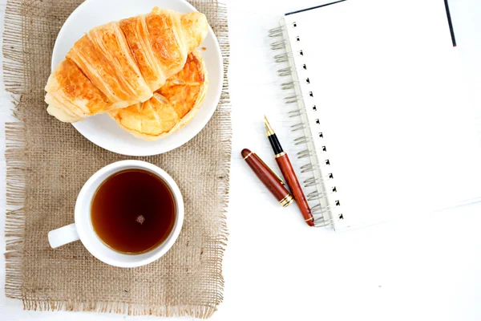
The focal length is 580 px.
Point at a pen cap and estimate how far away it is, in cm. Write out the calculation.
Location: (268, 177)
Edges: (243, 149), (289, 204)
Size in pixels = √((289 − 243)² + (204 − 149)²) = 72 px
Actual size ≈ 7.1 cm
Distance from the camera = focal length × actual size / size in pixels = 580 × 7.1 / 72 = 57.2 cm
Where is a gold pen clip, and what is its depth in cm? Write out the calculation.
Location: (270, 170)
Edges: (252, 152), (284, 184)
Size in pixels = √((284 − 252)² + (184 − 152)²) = 45 px
Actual size ≈ 4.5 cm
Distance from the camera = focal length × actual size / size in pixels = 580 × 4.5 / 45 = 58.0 cm
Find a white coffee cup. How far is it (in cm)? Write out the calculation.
Location: (88, 229)
Edges: (48, 241), (181, 199)
Size in pixels = √((181 − 48)² + (241 − 199)²) = 139 px
Actual size ≈ 12.3 cm
Distance from the camera = focal length × actual size / size in pixels = 580 × 12.3 / 139 = 51.3 cm
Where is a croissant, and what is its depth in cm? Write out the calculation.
Location: (122, 63)
Edges: (48, 103), (205, 18)
Size in pixels = √((205 − 48)² + (103 − 18)²) = 179 px
Actual size ≈ 15.1 cm
Distance from the camera = focal length × actual size / size in pixels = 580 × 15.1 / 179 = 48.9 cm
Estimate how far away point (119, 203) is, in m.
0.55
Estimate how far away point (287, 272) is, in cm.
59.1
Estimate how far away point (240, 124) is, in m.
0.58
